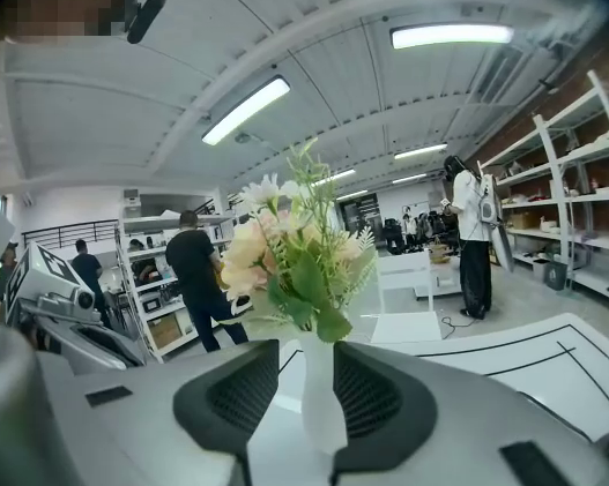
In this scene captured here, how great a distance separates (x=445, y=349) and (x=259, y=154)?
11.843ft

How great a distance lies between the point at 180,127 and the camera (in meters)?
1.643

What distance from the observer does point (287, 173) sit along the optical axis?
416.5cm

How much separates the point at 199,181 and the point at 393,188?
5.035m

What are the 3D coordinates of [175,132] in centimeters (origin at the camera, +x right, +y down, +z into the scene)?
(-159.1, -140.9, 169.6)

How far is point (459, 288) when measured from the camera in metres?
1.730

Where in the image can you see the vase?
(319, 394)

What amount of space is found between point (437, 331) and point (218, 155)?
11.747 ft

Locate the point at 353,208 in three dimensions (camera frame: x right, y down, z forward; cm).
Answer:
(130.4, -94.6, 459.7)

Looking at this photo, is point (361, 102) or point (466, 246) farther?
point (361, 102)

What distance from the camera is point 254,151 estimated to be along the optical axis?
2.975 meters

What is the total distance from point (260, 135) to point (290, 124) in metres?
0.509

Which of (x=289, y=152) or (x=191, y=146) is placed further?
(x=289, y=152)

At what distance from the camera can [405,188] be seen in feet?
15.574

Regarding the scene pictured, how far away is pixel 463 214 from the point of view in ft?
3.957

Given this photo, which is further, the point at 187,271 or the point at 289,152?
the point at 289,152

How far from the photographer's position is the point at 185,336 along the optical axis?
1.938m

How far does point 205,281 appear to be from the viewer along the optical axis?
1325mm
